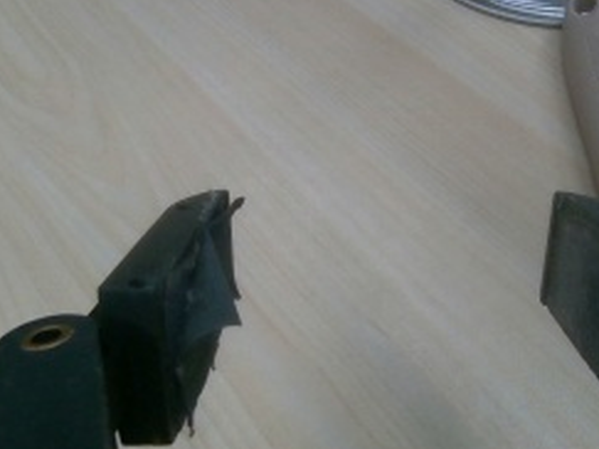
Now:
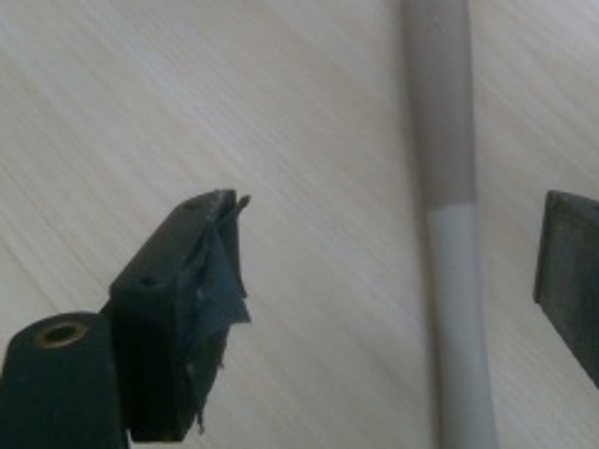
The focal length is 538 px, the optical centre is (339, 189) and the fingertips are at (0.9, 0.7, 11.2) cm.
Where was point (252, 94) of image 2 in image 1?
[431, 138]
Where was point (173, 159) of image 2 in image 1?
[364, 192]
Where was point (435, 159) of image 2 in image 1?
out of view
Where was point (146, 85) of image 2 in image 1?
[336, 130]
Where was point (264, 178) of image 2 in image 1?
[450, 210]
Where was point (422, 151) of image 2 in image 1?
out of view
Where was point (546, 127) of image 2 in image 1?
out of view
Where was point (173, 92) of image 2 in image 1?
[361, 136]
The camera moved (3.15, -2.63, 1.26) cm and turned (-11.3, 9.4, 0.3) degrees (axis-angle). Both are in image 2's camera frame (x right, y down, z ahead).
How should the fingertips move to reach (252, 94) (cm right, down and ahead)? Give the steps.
Same point in image 1: (431, 138)
Lens distortion: small
With the camera's turn undone = (431, 138) rotated by (11.3, -9.4, -0.3) degrees = (343, 29)
Disparity in x = 343 - 252 = 91 px
Pixels from centre = 343 - 339 = 4 px
Depth = (focal length × move right - pixels from centre × move ahead) / disparity = (538 × 3.15 - 4 × 1.26) / 91 = (1694.7 - 5.04) / 91 = 1689.66 / 91 = 18.6 cm
Right of the camera = (x - centre x) × depth / focal length = (252 - 339) × 18.6 / 538 = -3.0 cm
Down from the camera = (y - centre y) × depth / focal length = (94 - 189) × 18.6 / 538 = -3.3 cm
Offset = (right, down, depth) - fingertips = (-3.0, -3.3, 18.6) - (0.9, 0.7, 11.2) = (-3.9, -4.0, 7.4) cm
Between the fingers? no
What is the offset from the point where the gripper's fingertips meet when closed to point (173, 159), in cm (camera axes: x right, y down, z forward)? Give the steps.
Same point in image 1: (364, 192)
Lens distortion: small
With the camera's turn undone = (364, 192) rotated by (11.3, -9.4, -0.3) degrees = (275, 84)
Disparity in x = 275 - 173 = 102 px
Pixels from centre = 275 - 339 = -64 px
Depth = (focal length × move right - pixels from centre × move ahead) / disparity = (538 × 3.15 - (-64) × 1.26) / 102 = (1694.7 - (-80.64)) / 102 = 1775.34 / 102 = 17.4 cm
Right of the camera = (x - centre x) × depth / focal length = (173 - 339) × 17.4 / 538 = -5.4 cm
Down from the camera = (y - centre y) × depth / focal length = (159 - 189) × 17.4 / 538 = -1.0 cm
Offset = (right, down, depth) - fingertips = (-5.4, -1.0, 17.4) - (0.9, 0.7, 11.2) = (-6.3, -1.7, 6.2) cm
Between the fingers? no
